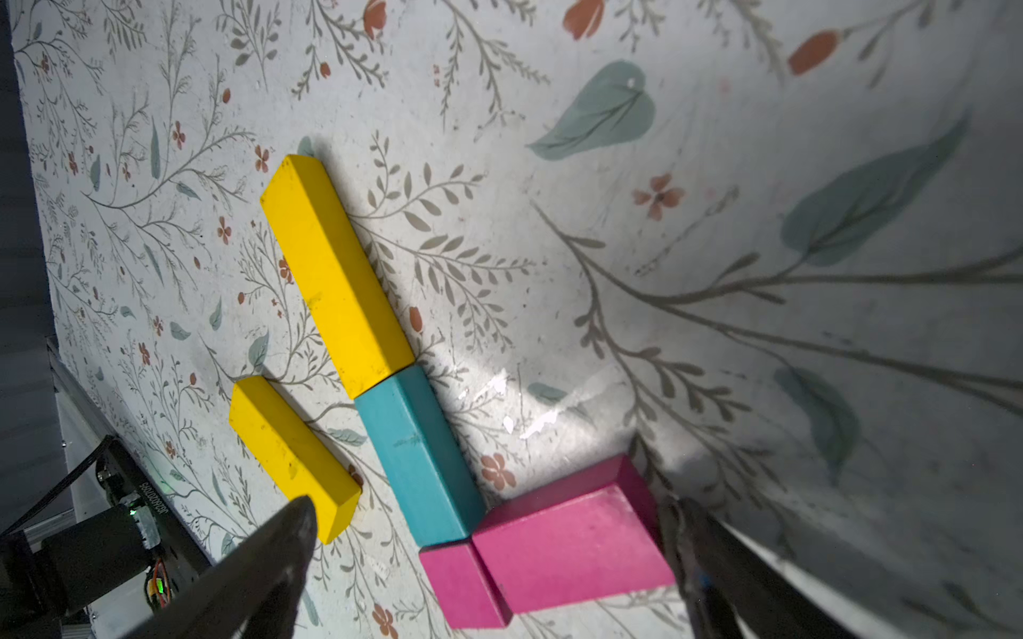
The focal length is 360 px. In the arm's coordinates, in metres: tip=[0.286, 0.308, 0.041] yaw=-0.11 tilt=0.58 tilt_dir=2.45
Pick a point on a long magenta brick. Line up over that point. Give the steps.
Long magenta brick: at (569, 547)
Where the gripper would land: (546, 459)
Offset right in the picture ≈ 0.013 m
Offset up in the picture ≈ -0.016 m
Picture right, in the arm's axes = (cos(yaw), sin(yaw)) = (cos(-0.11), sin(-0.11)) = (0.994, -0.110)
Picture up, in the arm's axes = (-sin(yaw), cos(yaw)) = (0.110, 0.994)
Move = offset right × picture right + offset up × picture up = 0.013 × (0.994, -0.110) + (-0.016) × (0.110, 0.994) = (0.011, -0.017) m
New position = tip + move = (0.286, 0.308) + (0.011, -0.017) = (0.297, 0.291) m
Length of the move = √(0.011² + (-0.017)²) = 0.02025 m
Already lined up (within 0.02 m)? 0.02025 ≥ 0.02, so no
